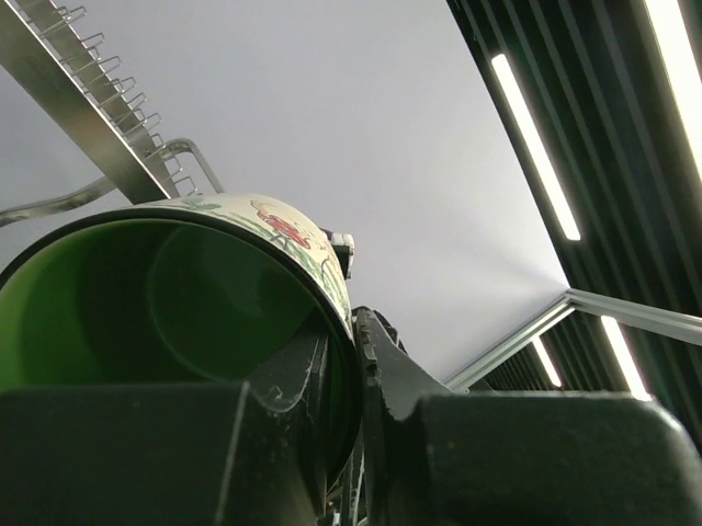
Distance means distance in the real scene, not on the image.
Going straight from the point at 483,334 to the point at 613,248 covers 202cm.
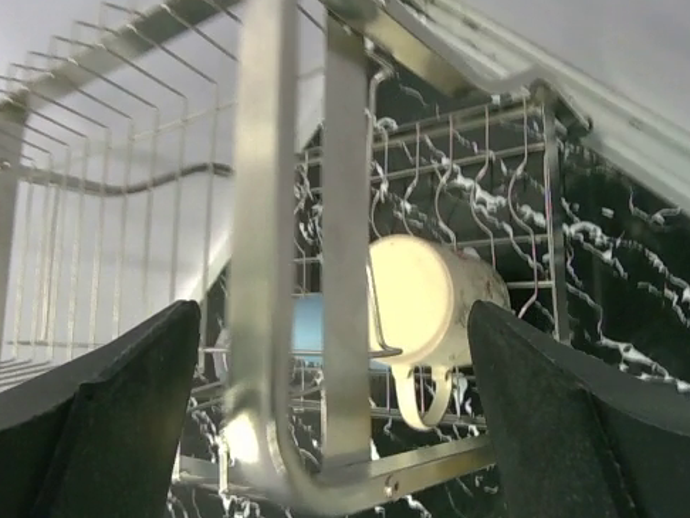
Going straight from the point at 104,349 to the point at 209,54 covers 57cm.
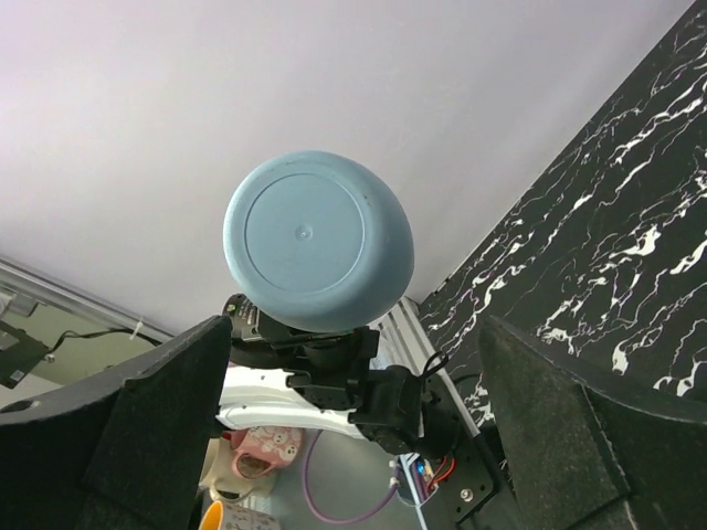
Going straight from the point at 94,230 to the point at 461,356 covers 59cm.
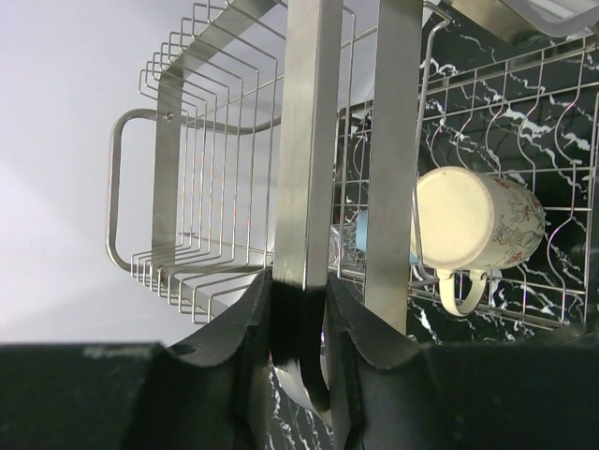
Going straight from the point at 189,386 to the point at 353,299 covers 7cm.
